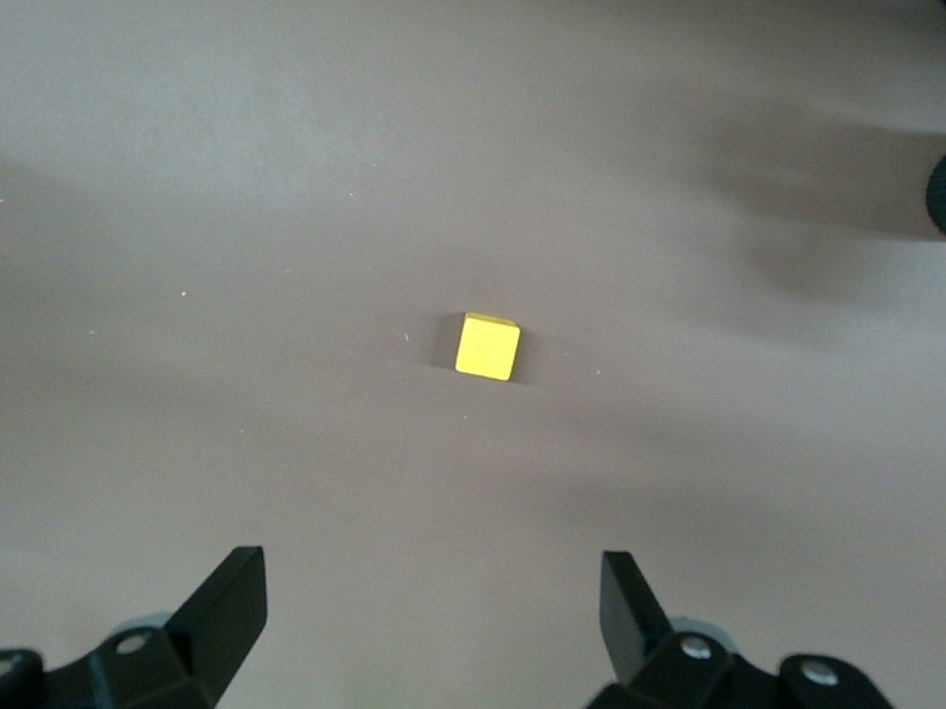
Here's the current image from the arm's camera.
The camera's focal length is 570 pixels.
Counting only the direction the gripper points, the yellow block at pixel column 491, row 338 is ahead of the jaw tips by 36 centimetres.
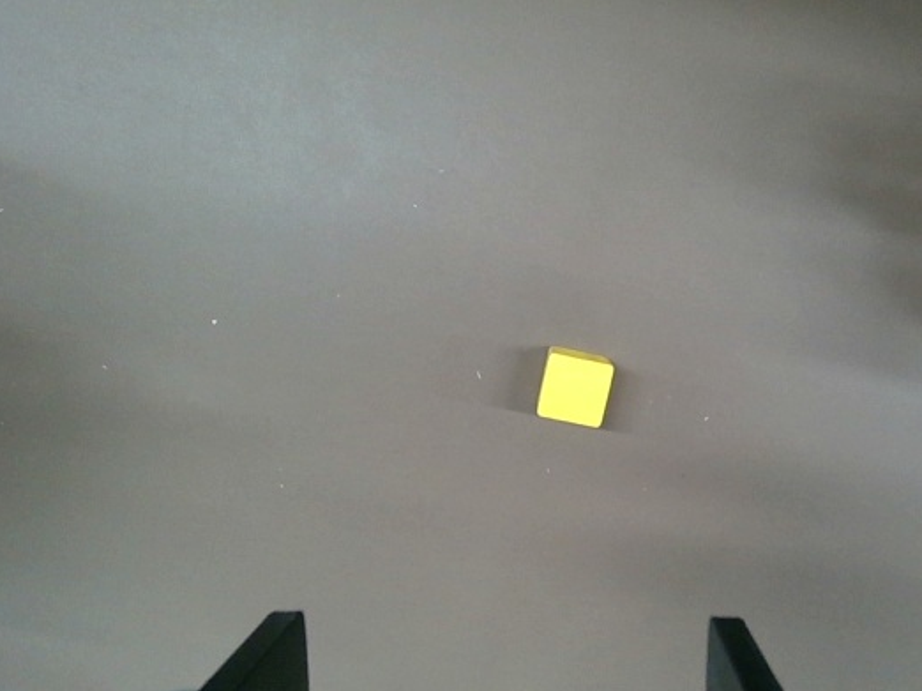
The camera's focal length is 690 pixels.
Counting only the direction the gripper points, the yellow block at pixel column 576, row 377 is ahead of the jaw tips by 36 centimetres.
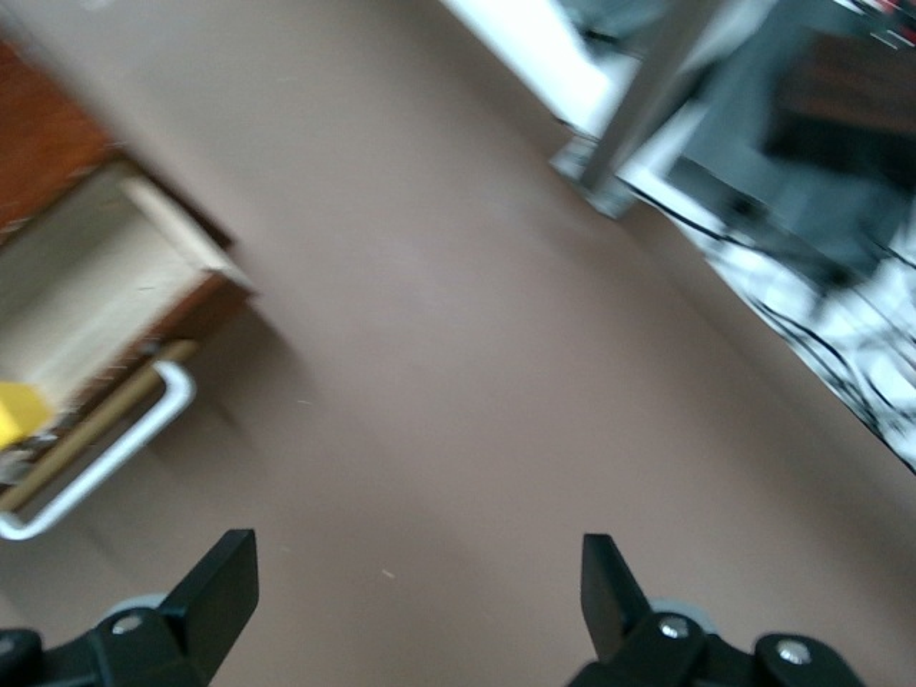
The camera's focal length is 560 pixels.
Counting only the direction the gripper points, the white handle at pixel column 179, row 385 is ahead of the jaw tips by 25 centimetres.
